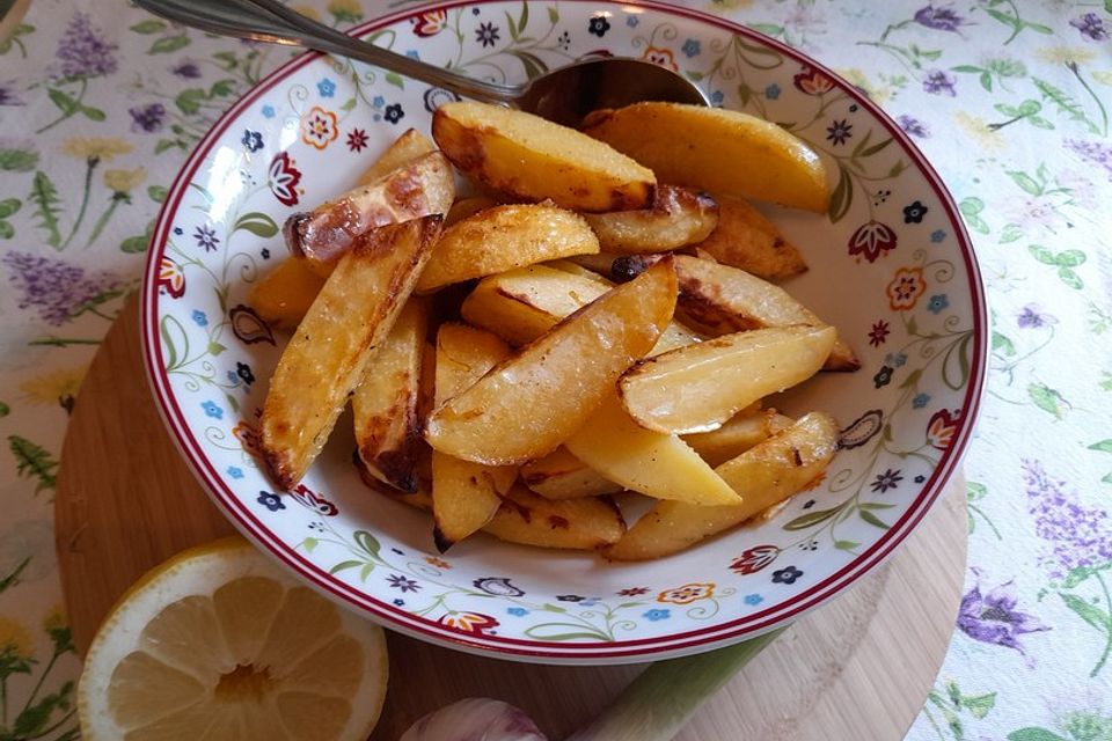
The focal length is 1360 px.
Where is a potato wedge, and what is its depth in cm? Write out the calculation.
Pixel: (339, 344)
Edge pixels: (266, 466), (433, 215)
Size in pixels = sqrt((433 - 266)^2 + (466 - 215)^2) = 301 px
True size ≈ 7.6 cm
Distance from the camera = focal length * true size / size in pixels = 1360 * 7.6 / 301 = 34.3 cm
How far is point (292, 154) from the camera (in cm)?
39.8
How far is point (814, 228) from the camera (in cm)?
41.1
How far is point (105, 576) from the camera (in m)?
0.374
